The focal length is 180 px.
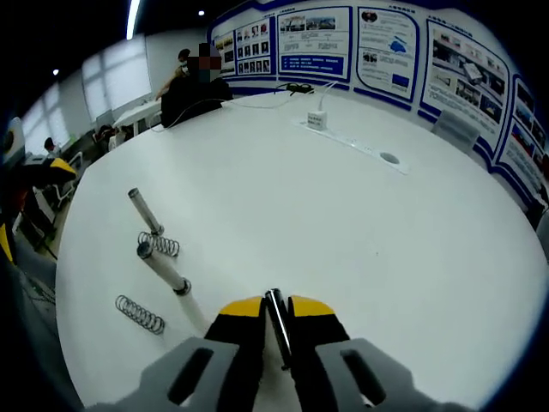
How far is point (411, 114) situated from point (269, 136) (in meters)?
1.884

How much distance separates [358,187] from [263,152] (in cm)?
15.8

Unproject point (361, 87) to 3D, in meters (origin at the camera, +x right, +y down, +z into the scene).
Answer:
(0.948, -1.405, 1.517)

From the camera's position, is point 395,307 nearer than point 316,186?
Yes

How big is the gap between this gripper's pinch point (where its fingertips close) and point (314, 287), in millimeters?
25

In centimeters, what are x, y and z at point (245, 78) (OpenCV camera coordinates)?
(-60.5, -253.9, 269.7)

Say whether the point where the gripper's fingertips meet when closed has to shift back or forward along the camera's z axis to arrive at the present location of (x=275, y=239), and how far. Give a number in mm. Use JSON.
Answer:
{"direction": "forward", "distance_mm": 36}

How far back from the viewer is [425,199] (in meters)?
0.201

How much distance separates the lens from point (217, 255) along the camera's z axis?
0.490 ft

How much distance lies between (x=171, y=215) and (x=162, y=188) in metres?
0.068

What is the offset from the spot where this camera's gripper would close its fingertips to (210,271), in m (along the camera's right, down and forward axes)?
(-0.060, -0.012, 0.012)

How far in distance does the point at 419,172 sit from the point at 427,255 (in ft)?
0.635

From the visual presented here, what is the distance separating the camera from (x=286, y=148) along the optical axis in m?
0.289

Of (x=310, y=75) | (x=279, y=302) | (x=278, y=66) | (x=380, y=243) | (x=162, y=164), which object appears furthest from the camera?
(x=278, y=66)

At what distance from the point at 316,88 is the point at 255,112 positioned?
207.6 centimetres

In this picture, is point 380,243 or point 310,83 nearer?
point 380,243

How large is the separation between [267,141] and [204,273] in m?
0.259

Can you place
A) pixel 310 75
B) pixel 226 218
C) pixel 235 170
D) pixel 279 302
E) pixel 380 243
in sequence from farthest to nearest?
pixel 310 75 → pixel 235 170 → pixel 226 218 → pixel 380 243 → pixel 279 302

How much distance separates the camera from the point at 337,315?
0.364 ft

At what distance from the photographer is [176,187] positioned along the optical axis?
0.727 feet

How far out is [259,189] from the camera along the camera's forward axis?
0.698 feet

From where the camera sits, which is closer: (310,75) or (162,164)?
(162,164)

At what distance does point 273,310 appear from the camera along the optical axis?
0.102 m

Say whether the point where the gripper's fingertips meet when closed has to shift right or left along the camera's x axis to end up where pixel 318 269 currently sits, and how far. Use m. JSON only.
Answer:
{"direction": "right", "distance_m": 0.029}

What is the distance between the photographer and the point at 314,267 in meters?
0.141

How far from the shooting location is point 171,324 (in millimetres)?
102

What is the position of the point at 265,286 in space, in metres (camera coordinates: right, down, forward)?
(-0.009, 0.057, 0.130)
